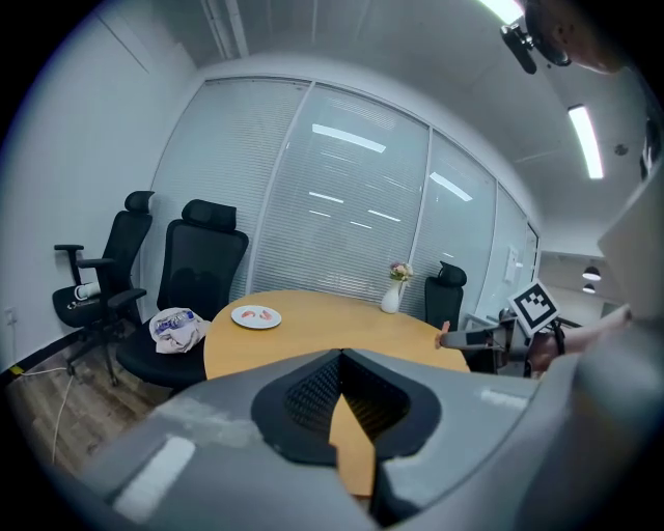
[INFO] depth of the plate at (257, 317): 440 millimeters
[INFO] Euclidean distance the spot at (367, 341) to the plate at (257, 317): 358 millimeters
[INFO] camera-to-spot at (407, 274) distance: 799 millimeters
[INFO] depth of the spot at (314, 151): 904 millimeters
